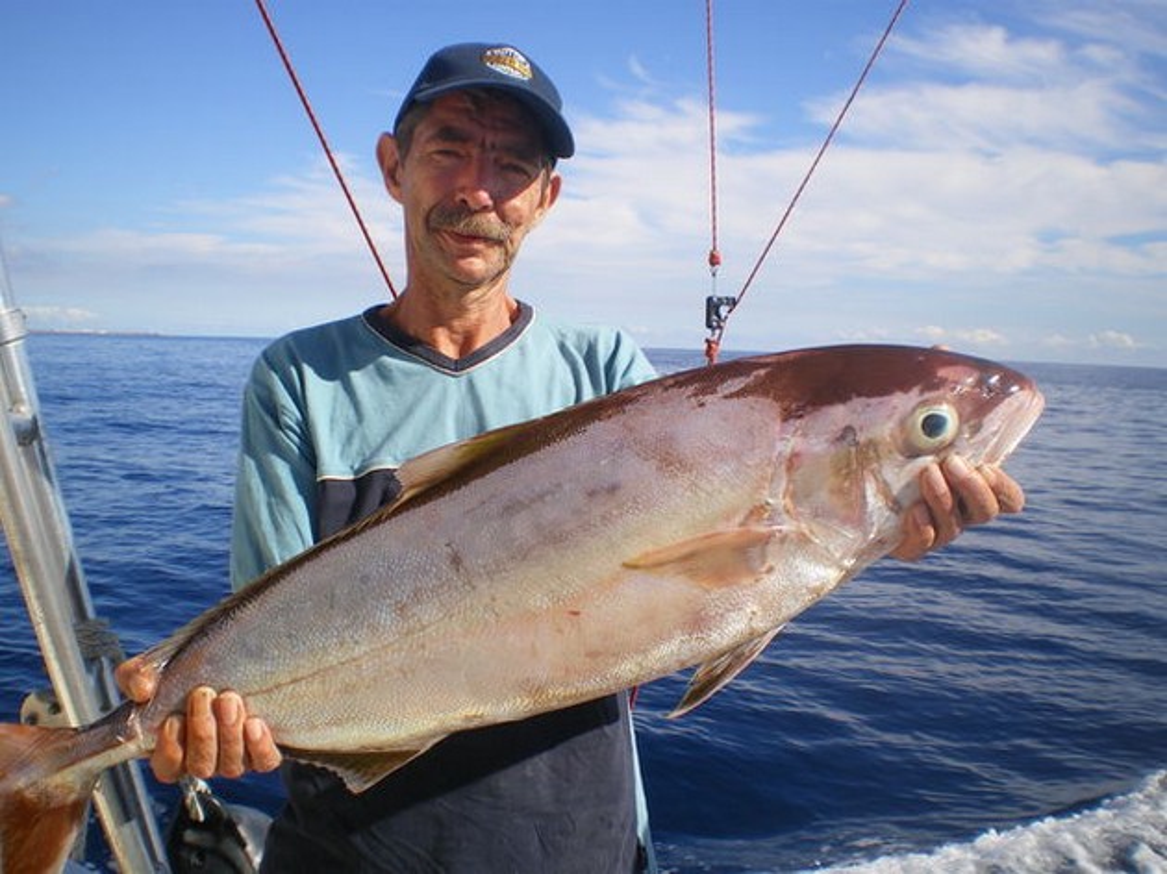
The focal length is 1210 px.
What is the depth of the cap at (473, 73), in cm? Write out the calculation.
Opposite edges: (397, 113), (575, 148)
Actual size: about 17.9 cm
Apparent size = sqrt((575 - 397)^2 + (148 - 113)^2) = 181 px
Depth = focal length * actual size / apparent size = 1210 * 17.9 / 181 = 119.7 cm
